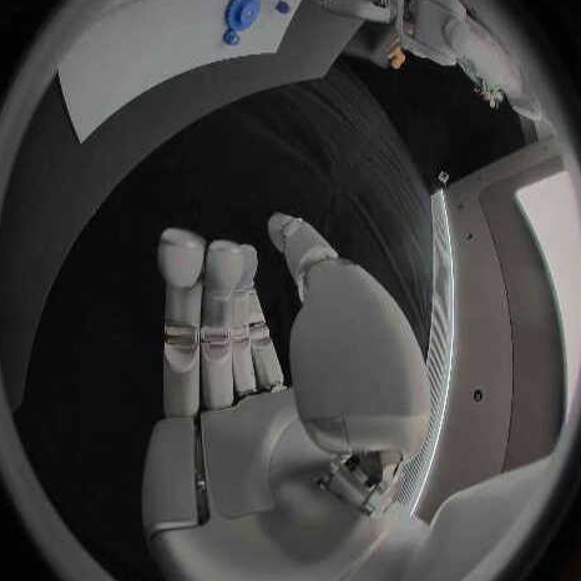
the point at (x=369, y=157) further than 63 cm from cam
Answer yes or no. yes
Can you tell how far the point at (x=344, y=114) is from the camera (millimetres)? 1087 mm, roughly.
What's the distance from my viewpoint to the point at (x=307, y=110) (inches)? About 33.0 in.
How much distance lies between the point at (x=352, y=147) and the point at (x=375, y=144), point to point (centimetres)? 54.3 cm
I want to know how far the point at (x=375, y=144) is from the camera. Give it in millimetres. 1288 mm, roughly.
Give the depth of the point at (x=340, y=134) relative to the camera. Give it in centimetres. About 99.0 cm from the camera.
